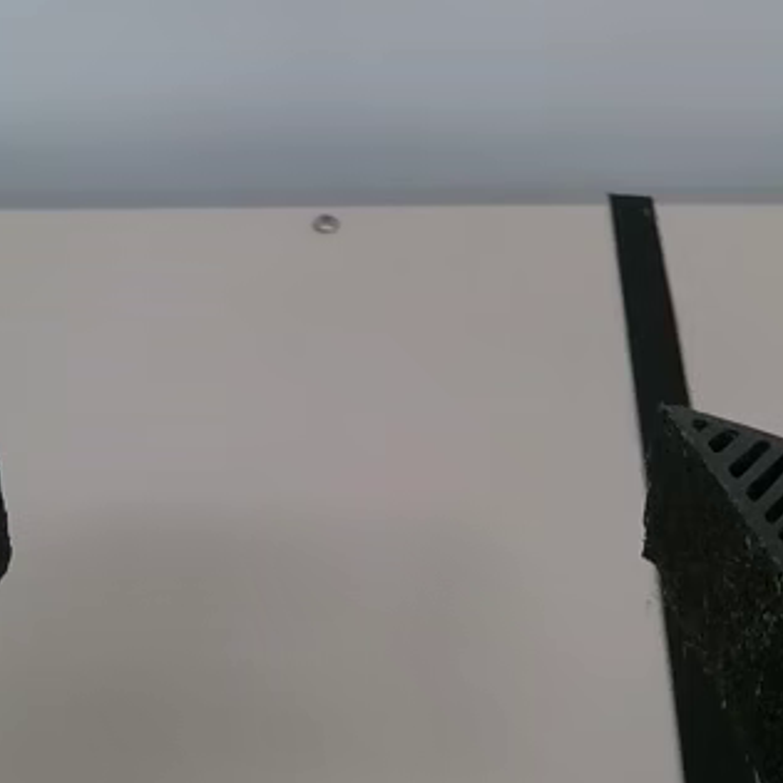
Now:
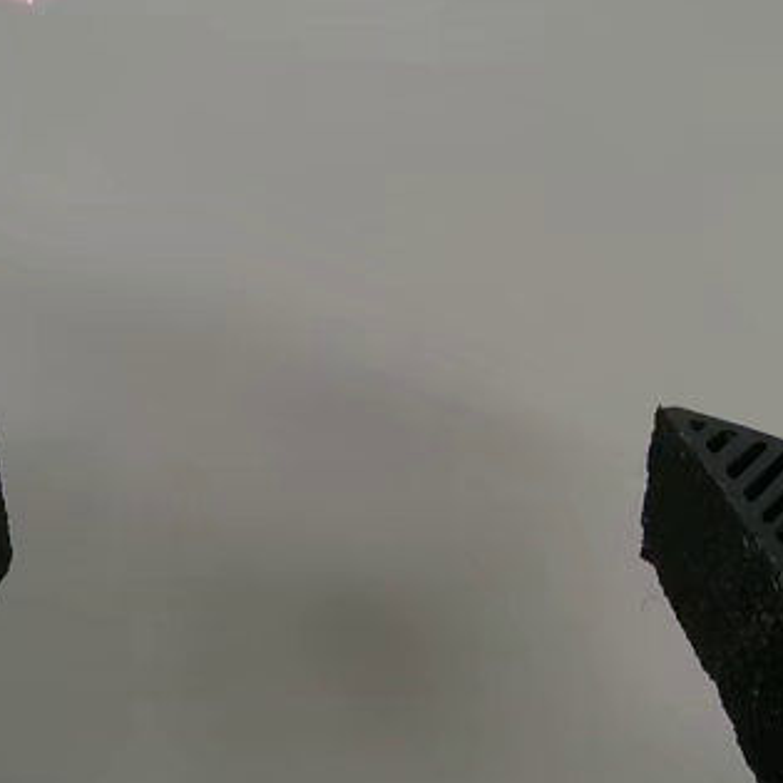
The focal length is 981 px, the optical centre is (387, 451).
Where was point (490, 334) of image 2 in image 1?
out of view
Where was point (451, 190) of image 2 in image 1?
[180, 656]
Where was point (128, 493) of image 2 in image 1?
out of view
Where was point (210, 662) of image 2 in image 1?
out of view
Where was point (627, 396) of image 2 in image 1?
out of view
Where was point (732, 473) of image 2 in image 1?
on the gripper
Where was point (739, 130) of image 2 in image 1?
[417, 523]
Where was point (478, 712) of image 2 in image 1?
out of view
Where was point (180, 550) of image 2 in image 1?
out of view
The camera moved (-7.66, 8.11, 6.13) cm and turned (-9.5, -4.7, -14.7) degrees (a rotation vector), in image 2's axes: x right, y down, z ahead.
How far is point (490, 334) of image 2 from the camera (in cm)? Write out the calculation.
In image 1: out of view, so can't triangulate
Depth: about 28.3 cm
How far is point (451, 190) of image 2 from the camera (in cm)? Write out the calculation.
In image 1: (180, 656)
Lens distortion: small
With the camera's turn undone = (180, 656) rotated by (9.5, 4.7, 14.7) degrees = (242, 443)
Parallax in y = 443 - 190 = 253 px
Pixels from centre = 443 - 451 = -8 px
Depth = (focal length * move down - pixels from centre * move ahead) / parallax = (981 * 8.11 - (-8) * 6.13) / 253 = (7955.91 - (-49.04)) / 253 = 8004.95 / 253 = 31.6 cm
